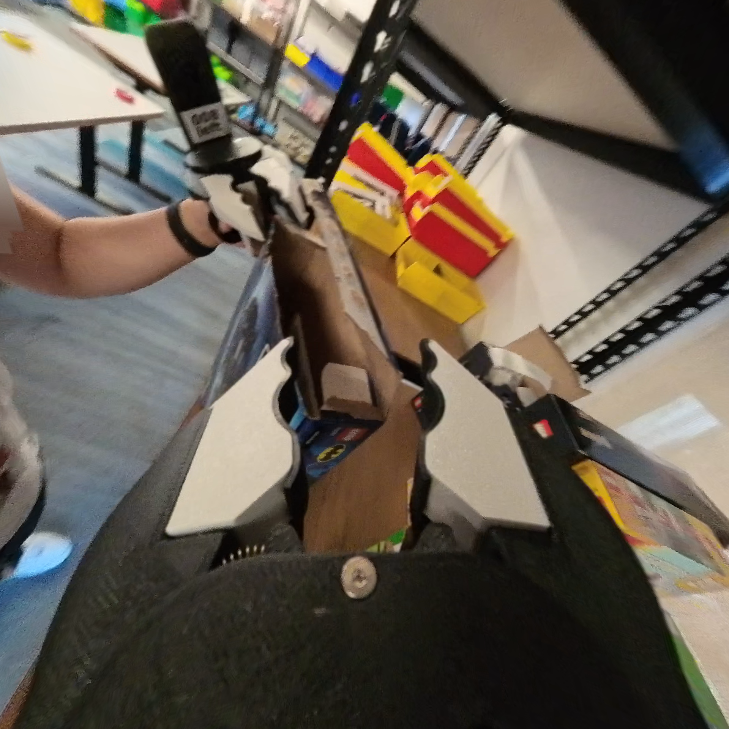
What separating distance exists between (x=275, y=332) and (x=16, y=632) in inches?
57.37

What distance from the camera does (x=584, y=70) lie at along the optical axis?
589mm

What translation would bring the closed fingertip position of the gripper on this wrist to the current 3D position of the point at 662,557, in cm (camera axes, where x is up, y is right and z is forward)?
(-18.2, 26.3, 11.5)

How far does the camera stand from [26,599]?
94.8 cm

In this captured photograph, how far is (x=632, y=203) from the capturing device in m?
0.68

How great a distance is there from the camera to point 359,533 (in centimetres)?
39.9

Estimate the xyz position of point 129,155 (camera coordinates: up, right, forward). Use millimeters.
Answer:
(1614, -1811, 2358)

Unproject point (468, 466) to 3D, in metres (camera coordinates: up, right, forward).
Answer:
(-0.024, 0.025, 0.073)

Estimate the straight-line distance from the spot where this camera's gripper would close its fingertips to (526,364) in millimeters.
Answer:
415

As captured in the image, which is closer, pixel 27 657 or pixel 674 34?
pixel 674 34

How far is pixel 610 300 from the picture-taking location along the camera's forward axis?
625 mm

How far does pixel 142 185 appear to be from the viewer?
98.55 inches

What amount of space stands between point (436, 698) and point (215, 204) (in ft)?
0.99

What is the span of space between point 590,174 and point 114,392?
200.7 cm

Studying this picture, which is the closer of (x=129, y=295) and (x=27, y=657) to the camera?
(x=27, y=657)

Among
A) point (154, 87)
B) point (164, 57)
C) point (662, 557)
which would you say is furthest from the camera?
point (154, 87)

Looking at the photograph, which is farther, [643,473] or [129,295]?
[129,295]

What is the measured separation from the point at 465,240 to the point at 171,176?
3.14 metres

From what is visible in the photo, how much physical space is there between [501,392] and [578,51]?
2.078 feet

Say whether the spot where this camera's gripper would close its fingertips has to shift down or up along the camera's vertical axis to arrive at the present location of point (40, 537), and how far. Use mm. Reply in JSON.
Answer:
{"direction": "down", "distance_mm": 591}

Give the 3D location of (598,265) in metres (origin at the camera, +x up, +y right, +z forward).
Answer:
(0.222, 0.527, 0.690)

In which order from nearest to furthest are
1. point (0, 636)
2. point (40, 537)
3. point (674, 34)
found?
point (674, 34), point (0, 636), point (40, 537)

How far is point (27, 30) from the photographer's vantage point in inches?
64.55

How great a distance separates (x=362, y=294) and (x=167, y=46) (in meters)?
0.26

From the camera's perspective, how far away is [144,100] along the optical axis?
184.4cm

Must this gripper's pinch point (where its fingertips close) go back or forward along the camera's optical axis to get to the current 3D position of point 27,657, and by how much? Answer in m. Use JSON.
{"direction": "forward", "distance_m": 0.733}

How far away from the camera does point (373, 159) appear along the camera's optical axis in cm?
126.6
